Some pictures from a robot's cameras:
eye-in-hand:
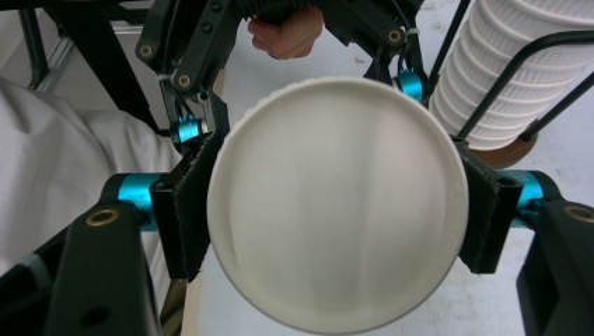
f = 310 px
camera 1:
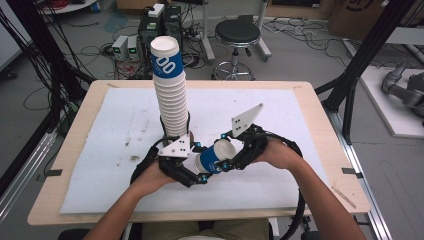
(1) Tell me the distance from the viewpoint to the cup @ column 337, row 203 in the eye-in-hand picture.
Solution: 81 millimetres.
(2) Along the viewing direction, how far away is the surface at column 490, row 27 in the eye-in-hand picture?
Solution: 182 millimetres.
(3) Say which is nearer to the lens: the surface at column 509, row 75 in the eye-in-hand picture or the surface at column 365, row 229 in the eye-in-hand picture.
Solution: The surface at column 365, row 229 in the eye-in-hand picture.
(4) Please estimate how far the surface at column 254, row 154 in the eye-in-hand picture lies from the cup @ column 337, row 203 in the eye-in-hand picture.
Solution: 25 millimetres.
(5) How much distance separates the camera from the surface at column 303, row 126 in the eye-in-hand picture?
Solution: 78 millimetres.
